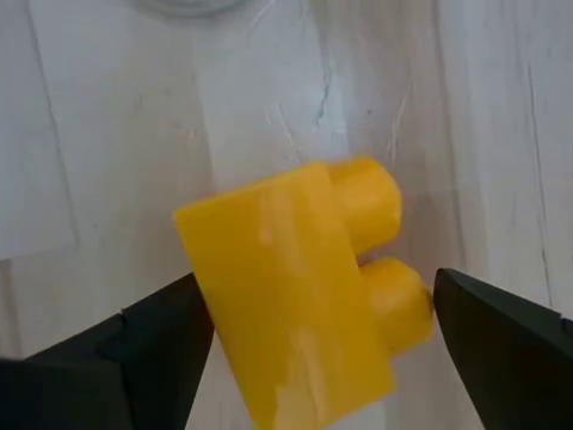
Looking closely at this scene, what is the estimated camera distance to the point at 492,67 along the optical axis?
0.418ft

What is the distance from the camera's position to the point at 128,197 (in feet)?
0.394

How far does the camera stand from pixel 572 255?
0.136 metres

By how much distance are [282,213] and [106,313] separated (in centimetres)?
7.4

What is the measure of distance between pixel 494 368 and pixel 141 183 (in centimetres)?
10.6

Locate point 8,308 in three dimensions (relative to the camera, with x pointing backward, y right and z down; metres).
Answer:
(-0.120, -0.086, 0.029)

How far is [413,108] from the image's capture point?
126 mm

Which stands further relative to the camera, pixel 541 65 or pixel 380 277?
pixel 541 65

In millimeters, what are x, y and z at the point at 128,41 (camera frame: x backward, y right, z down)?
(-116, -47, -52)

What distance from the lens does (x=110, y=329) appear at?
0.067m

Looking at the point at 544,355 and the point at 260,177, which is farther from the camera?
the point at 260,177

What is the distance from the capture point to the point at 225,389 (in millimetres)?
128

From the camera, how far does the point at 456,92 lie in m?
0.127

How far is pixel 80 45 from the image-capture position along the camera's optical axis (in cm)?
11.5

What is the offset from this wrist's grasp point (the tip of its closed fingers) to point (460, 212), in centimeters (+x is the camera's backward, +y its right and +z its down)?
(-2.2, 4.7, -2.0)

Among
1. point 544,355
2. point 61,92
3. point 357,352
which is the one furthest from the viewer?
point 61,92

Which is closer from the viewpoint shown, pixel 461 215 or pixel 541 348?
pixel 541 348

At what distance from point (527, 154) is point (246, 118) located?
0.315 feet

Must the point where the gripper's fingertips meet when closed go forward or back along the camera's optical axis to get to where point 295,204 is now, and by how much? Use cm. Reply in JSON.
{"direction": "back", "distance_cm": 2.2}

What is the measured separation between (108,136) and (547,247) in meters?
0.152

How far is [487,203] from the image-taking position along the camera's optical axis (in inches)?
5.16

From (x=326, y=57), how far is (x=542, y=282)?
0.357 ft

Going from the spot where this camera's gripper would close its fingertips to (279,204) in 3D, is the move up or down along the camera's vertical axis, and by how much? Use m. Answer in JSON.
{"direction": "up", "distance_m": 0.022}

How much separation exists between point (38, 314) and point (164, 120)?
0.237 ft

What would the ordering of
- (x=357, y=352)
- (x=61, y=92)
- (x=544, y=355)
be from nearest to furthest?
(x=544, y=355)
(x=357, y=352)
(x=61, y=92)

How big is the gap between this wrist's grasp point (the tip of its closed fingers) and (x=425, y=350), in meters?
0.052

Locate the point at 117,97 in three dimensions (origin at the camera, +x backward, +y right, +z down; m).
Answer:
(-0.117, -0.051, -0.036)
